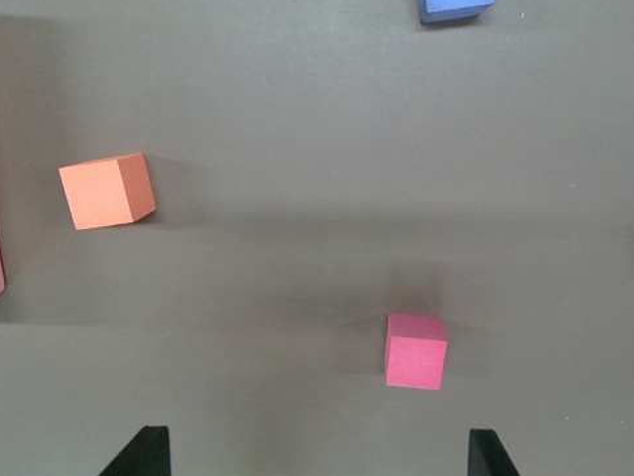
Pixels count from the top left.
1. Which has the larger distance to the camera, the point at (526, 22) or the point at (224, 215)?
point at (224, 215)
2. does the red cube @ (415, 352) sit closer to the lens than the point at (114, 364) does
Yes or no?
Yes.
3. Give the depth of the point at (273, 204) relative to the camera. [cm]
55.5
